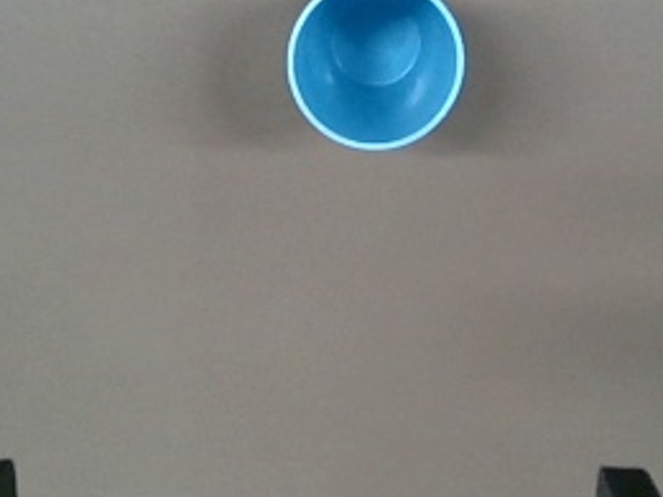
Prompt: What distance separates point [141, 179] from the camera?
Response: 0.554 metres

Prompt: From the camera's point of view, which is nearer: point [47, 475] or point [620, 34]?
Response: point [620, 34]

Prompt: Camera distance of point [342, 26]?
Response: 0.506 metres

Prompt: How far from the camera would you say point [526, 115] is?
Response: 0.533 metres

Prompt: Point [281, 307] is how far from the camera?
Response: 0.571 metres

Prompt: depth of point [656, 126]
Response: 0.531 metres

